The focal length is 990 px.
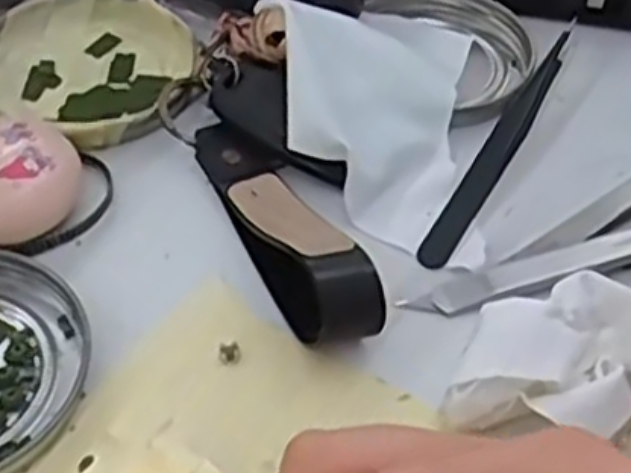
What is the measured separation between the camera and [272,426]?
0.276m

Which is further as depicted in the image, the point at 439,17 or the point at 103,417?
the point at 439,17

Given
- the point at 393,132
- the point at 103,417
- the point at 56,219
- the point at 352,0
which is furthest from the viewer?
the point at 352,0

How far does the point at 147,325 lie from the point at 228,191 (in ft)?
0.177

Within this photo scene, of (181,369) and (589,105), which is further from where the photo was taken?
(589,105)

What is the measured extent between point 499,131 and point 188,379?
149 mm

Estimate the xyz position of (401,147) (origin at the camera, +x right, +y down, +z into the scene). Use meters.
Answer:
(0.029, -0.030, 0.337)

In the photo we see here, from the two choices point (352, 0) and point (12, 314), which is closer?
point (12, 314)

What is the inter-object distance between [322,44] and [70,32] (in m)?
0.103

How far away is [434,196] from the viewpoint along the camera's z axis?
0.332 m

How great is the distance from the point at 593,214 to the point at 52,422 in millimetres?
181

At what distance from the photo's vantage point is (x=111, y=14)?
0.388 m

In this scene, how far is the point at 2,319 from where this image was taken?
11.58 inches

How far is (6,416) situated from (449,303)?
0.130 metres

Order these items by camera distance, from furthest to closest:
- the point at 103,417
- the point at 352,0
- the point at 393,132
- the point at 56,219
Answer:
the point at 352,0 → the point at 393,132 → the point at 56,219 → the point at 103,417

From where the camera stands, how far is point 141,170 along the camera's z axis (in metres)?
0.337

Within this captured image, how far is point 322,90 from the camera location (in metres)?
0.333

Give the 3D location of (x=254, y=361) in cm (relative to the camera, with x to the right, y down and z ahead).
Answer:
(-1.8, 3.6, 28.8)

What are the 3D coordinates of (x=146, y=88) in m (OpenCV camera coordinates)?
(-0.062, -0.054, 0.364)

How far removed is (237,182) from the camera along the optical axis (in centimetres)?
32.7

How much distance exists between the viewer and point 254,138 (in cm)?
33.4

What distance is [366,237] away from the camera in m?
0.321

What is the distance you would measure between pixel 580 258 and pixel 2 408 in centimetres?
17.6
